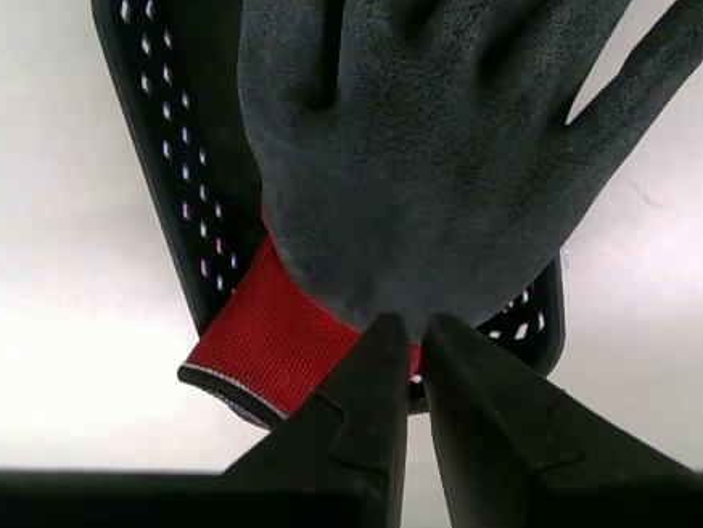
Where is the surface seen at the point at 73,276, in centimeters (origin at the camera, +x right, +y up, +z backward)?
(-12.7, -0.5, -28.4)

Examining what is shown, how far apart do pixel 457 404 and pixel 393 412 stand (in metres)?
0.016

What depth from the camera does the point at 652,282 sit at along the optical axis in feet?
0.937

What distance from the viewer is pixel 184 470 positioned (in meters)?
0.336

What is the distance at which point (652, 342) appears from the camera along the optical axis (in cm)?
30.0

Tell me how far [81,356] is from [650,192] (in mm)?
271

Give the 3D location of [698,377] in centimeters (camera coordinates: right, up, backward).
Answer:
(16.9, -5.5, -30.8)

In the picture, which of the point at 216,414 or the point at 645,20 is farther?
the point at 216,414

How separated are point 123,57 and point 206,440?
8.13 inches

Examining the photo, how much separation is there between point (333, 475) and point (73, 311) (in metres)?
0.269

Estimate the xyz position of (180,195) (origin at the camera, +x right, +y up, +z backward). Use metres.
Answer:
(-0.060, 0.024, -0.220)

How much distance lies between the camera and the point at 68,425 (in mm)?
321

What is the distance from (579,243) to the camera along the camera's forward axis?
0.277m

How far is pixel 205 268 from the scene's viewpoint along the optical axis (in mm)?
232

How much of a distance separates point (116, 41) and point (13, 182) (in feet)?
0.374

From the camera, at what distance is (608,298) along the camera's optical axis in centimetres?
29.0

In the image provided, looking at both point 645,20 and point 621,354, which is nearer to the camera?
point 645,20

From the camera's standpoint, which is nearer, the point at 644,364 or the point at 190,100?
the point at 190,100

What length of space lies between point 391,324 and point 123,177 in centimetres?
20.0

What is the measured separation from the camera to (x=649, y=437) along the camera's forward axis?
0.325 meters

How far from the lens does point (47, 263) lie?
281 millimetres
